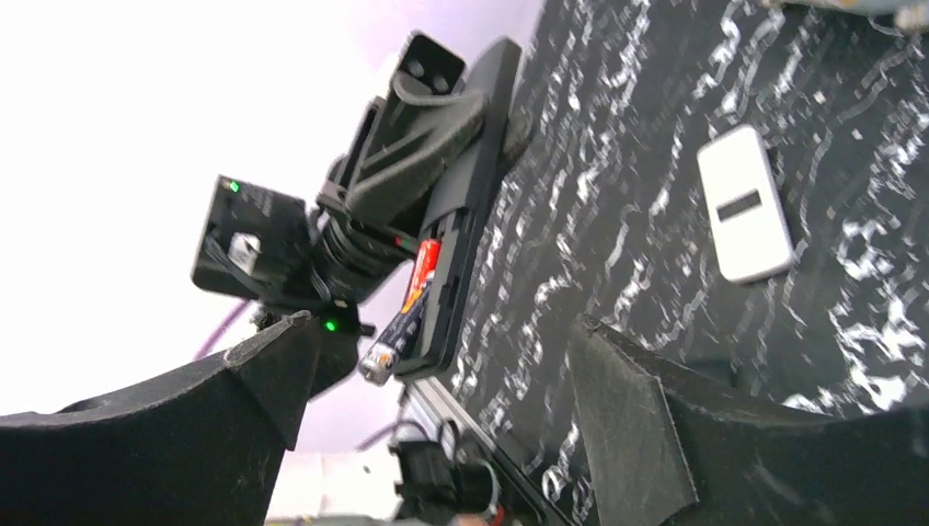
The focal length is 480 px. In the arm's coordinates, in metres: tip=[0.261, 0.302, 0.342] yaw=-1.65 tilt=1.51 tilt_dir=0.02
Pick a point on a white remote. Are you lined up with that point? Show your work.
White remote: pixel (753, 243)
Spot straight below the gripper: (440, 324)
Error right in the image ≈ -0.020 m, ignoring height (the point only appears right of the landing spot because of the viewpoint)
Error up in the image ≈ 0.155 m
Image right, in the arm's axes = (cos(yaw), sin(yaw)) = (cos(-1.65), sin(-1.65)) = (-0.079, -0.997)
Image up, in the arm's axes = (-sin(yaw), cos(yaw)) = (0.997, -0.079)
Move = error right × image right + error up × image up = -0.020 × (-0.079, -0.997) + 0.155 × (0.997, -0.079) = (0.156, 0.008) m
Goal = tip + move = (0.261, 0.302) + (0.156, 0.008) = (0.417, 0.310) m
Distance to move = √(0.156² + 0.008²) = 0.156 m
Lined up (within 0.02 m)? 0.156 ≥ 0.02, so no
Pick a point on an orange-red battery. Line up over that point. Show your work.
Orange-red battery: pixel (431, 247)
Spot straight below the gripper: (440, 324)
Error right in the image ≈ -0.005 m
Error up in the image ≈ 0.033 m
Image right, in the arm's axes = (cos(yaw), sin(yaw)) = (cos(-1.65), sin(-1.65)) = (-0.079, -0.997)
Image up, in the arm's axes = (-sin(yaw), cos(yaw)) = (0.997, -0.079)
Move = error right × image right + error up × image up = -0.005 × (-0.079, -0.997) + 0.033 × (0.997, -0.079) = (0.033, 0.002) m
Goal = tip + move = (0.261, 0.302) + (0.033, 0.002) = (0.294, 0.304) m
Distance to move = √(0.033² + 0.002²) = 0.033 m
Lined up already (within 0.02 m)? 0.033 ≥ 0.02, so no
